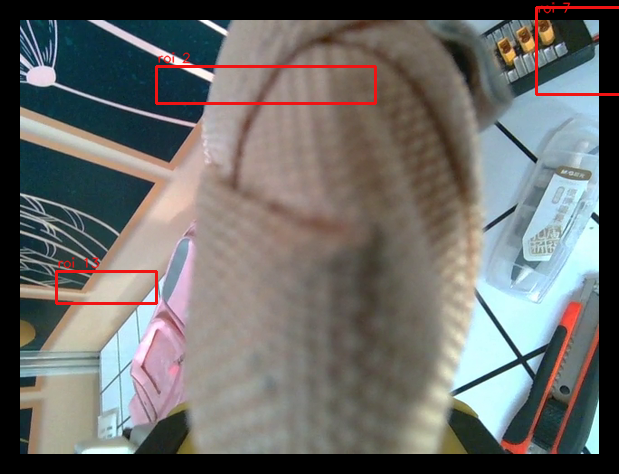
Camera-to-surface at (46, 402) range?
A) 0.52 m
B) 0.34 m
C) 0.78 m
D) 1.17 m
C) 0.78 m
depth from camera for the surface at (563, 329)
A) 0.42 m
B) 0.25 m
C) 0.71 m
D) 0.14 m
B) 0.25 m
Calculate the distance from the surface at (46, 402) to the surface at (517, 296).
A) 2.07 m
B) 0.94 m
B) 0.94 m
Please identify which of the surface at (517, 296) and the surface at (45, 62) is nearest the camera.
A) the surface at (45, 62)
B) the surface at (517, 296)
B) the surface at (517, 296)
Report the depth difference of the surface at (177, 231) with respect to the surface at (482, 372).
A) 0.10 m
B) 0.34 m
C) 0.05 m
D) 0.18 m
B) 0.34 m
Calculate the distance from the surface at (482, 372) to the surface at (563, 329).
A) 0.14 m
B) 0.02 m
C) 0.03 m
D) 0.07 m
D) 0.07 m
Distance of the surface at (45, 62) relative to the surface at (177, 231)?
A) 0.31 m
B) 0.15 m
A) 0.31 m
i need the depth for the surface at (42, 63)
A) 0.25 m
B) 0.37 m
B) 0.37 m
